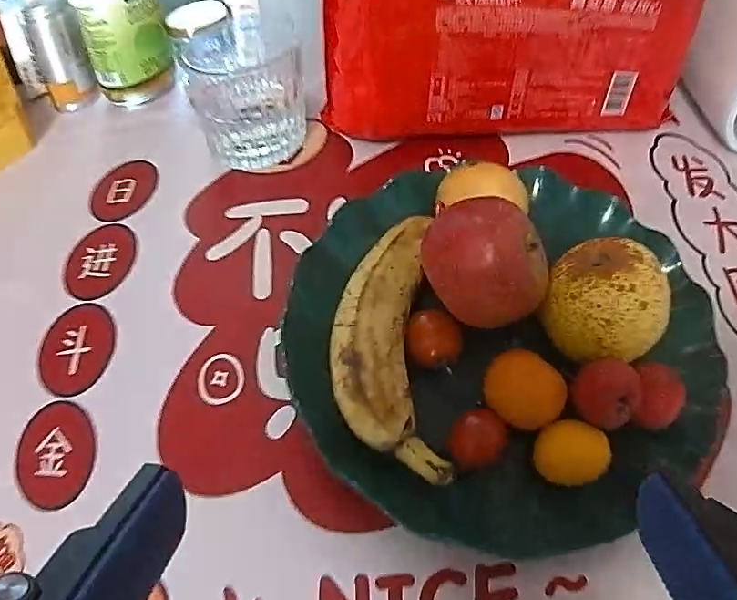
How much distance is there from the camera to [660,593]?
0.211m

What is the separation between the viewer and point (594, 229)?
0.317 metres

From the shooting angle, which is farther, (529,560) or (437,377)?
(437,377)

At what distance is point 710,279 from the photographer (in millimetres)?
318

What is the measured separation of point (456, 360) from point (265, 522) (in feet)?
0.402

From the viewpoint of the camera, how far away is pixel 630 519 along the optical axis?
0.213 meters

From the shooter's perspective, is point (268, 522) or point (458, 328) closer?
point (268, 522)

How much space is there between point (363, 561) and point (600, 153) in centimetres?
33.0

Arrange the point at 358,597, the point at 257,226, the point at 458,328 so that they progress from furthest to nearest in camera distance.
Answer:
the point at 257,226
the point at 458,328
the point at 358,597

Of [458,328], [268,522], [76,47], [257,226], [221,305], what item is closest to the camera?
[268,522]

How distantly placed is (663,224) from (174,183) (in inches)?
13.48

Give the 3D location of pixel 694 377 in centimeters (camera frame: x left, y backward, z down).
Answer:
(-16.9, -25.5, 4.0)

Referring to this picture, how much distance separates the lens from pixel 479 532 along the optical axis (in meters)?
0.215

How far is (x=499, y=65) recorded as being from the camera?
0.338 m

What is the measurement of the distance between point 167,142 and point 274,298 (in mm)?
180

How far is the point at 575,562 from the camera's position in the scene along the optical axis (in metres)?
0.224

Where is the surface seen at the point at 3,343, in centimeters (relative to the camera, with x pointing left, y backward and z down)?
(23.1, -29.9, 2.5)

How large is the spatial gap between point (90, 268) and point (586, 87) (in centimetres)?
36.0

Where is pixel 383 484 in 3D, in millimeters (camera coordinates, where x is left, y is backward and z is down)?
(-6, -229, 78)

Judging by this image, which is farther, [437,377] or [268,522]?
[437,377]

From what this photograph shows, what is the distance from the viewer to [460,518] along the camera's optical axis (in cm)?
22.2

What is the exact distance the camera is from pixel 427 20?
305 millimetres

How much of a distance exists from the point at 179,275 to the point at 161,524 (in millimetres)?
243
